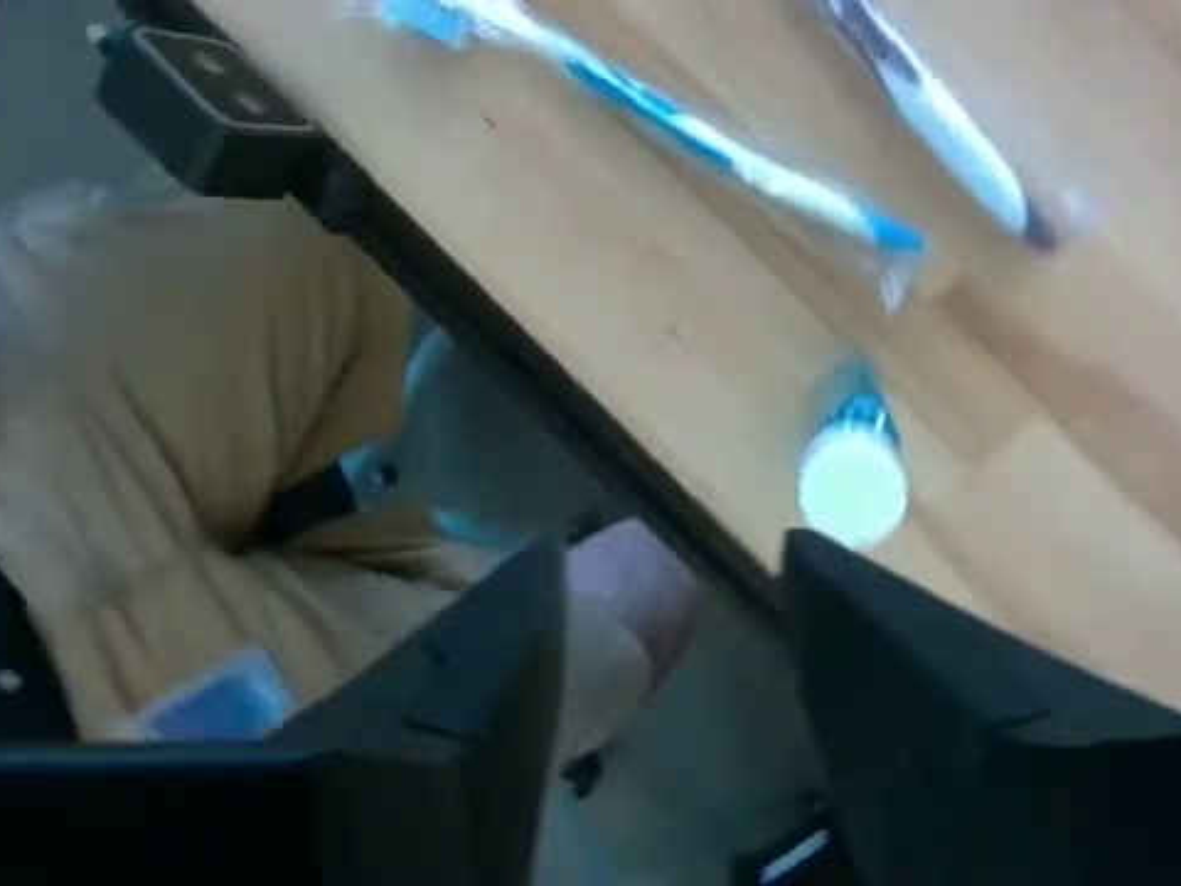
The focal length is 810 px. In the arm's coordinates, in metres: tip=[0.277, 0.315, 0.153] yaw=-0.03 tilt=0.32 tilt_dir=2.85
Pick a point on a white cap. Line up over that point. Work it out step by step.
White cap: at (852, 468)
Spot straight below the gripper: (802, 359)
Offset right in the picture ≈ 0.018 m
Offset up in the picture ≈ -0.011 m
Picture right, in the arm's axes = (cos(yaw), sin(yaw)) = (cos(-0.03), sin(-0.03)) = (1.000, -0.030)
Picture up, in the arm's axes = (-sin(yaw), cos(yaw)) = (0.030, 1.000)
Move = offset right × picture right + offset up × picture up = 0.018 × (1.000, -0.030) + (-0.011) × (0.030, 1.000) = (0.018, -0.012) m
Target = tip + move = (0.277, 0.315) + (0.018, -0.012) = (0.295, 0.303) m
Length of the move = √(0.018² + (-0.012)²) = 0.022 m
Lined up to begin with (within 0.02 m)? 0.022 ≥ 0.02, so no
